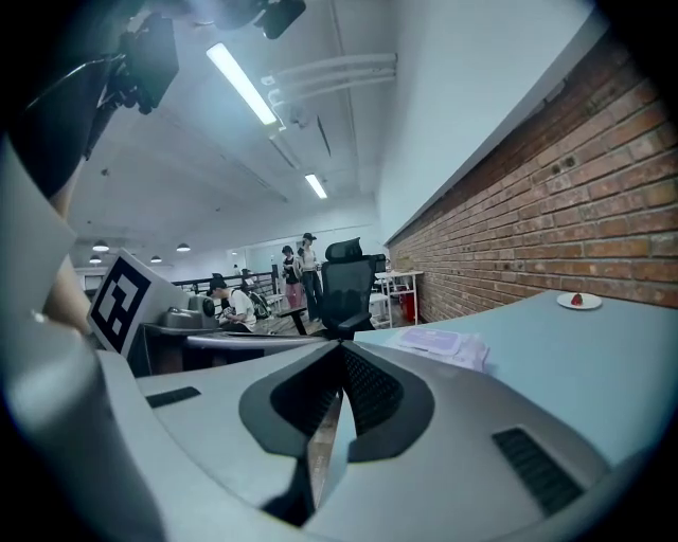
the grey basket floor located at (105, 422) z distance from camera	no grey basket floor in this image
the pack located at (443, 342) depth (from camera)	0.20 m
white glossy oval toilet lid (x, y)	no white glossy oval toilet lid in view
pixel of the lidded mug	can't see any lidded mug
